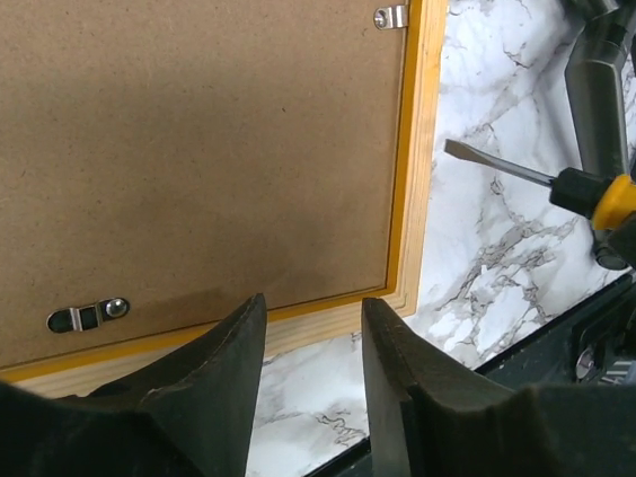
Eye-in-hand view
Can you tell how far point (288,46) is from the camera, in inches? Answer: 6.1
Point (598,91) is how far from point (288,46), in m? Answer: 0.182
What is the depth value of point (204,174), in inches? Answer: 5.9
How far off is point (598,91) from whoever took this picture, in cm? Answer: 23.5
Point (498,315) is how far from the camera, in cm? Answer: 29.2
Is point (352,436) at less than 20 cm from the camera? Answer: no
